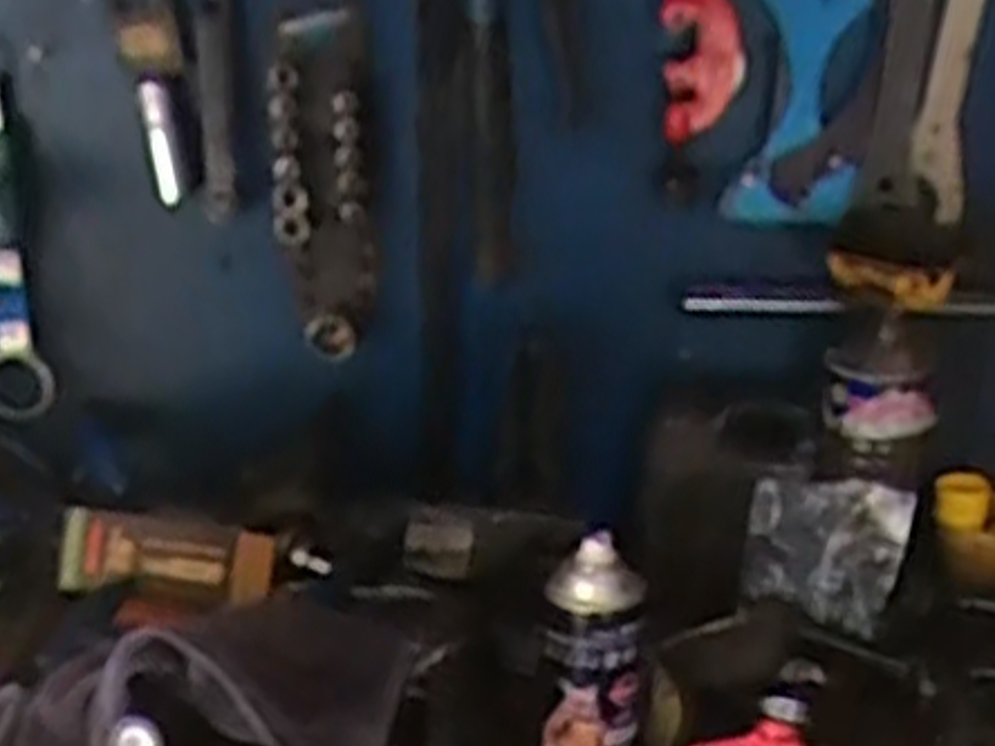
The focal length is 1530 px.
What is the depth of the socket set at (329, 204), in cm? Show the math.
Edges: (311, 10), (331, 360)
True size ≈ 24.9 cm
Apparent size = √((331 - 311)² + (360 - 10)²) = 351 px
Distance from the camera = focal length × true size / apparent size = 1530 × 24.9 / 351 = 108.5 cm
